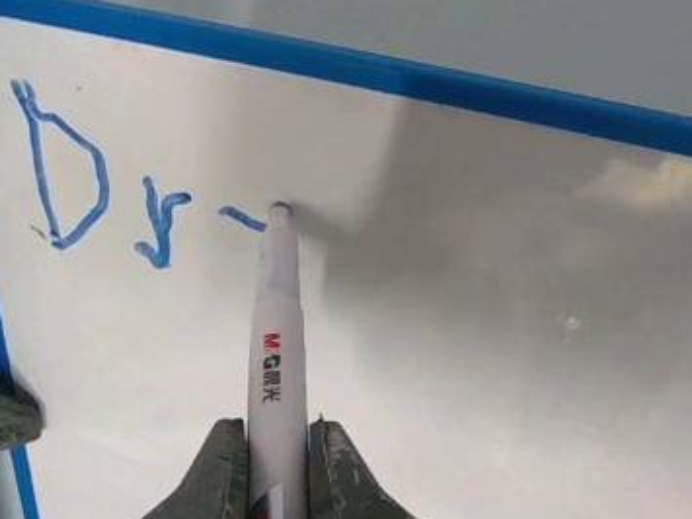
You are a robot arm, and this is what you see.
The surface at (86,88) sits 18.0 cm from the camera.
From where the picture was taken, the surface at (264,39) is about 16.7 cm away.
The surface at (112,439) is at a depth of 23.9 cm.
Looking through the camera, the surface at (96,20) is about 17.2 cm away.
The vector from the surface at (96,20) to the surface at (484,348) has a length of 10.9 cm.
